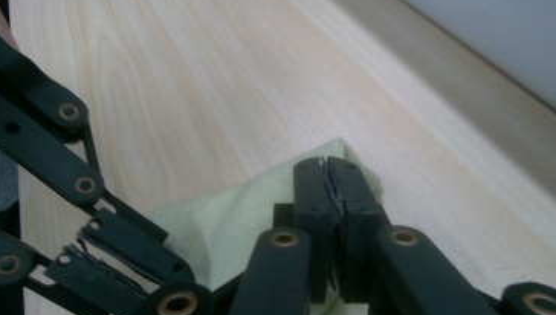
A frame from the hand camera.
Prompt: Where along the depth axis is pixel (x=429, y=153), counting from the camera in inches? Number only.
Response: 6

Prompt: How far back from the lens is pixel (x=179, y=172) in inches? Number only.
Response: 7

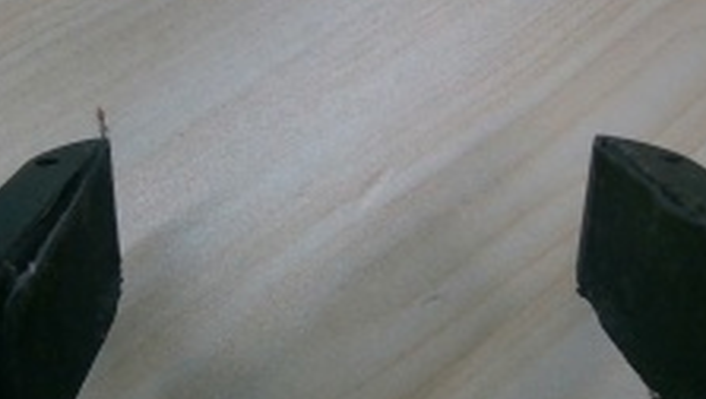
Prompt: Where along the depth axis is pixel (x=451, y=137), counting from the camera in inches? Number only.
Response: 5

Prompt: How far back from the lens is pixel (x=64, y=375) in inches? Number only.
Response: 3

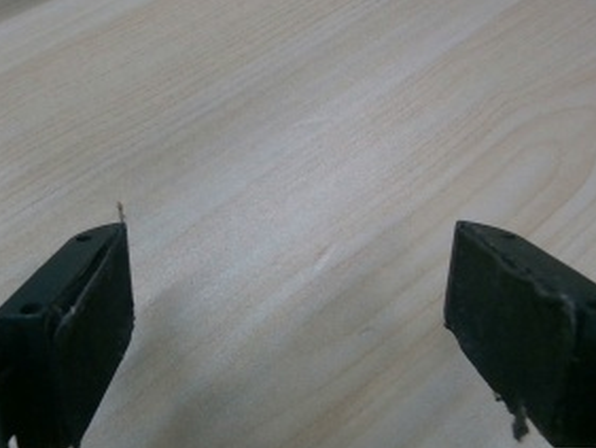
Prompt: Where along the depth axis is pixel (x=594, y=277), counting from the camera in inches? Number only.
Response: 5

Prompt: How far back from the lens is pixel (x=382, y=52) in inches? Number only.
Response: 6

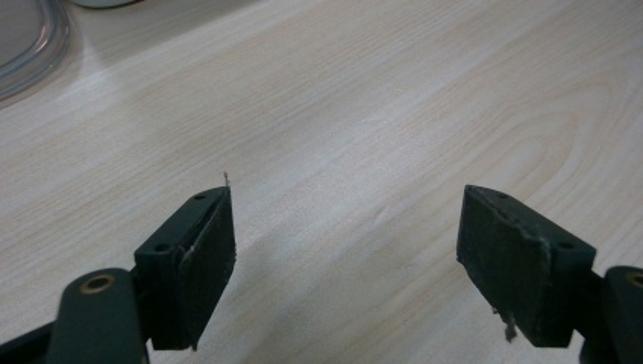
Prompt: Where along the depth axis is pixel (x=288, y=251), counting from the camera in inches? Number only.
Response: 5

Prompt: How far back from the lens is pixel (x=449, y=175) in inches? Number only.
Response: 5

